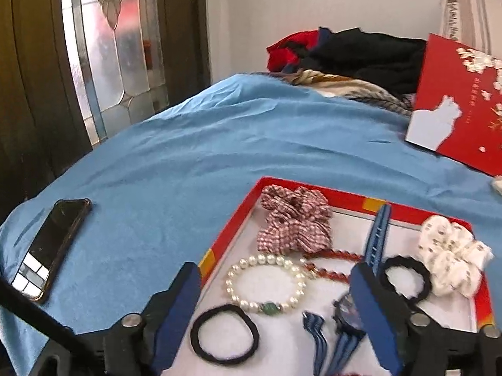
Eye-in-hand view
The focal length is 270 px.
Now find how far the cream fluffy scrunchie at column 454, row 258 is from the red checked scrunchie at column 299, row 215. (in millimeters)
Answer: 161 millimeters
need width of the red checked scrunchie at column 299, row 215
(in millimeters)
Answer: 61 millimeters
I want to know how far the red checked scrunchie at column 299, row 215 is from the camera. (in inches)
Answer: 10.3 inches
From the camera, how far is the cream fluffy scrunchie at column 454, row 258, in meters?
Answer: 0.204 meters
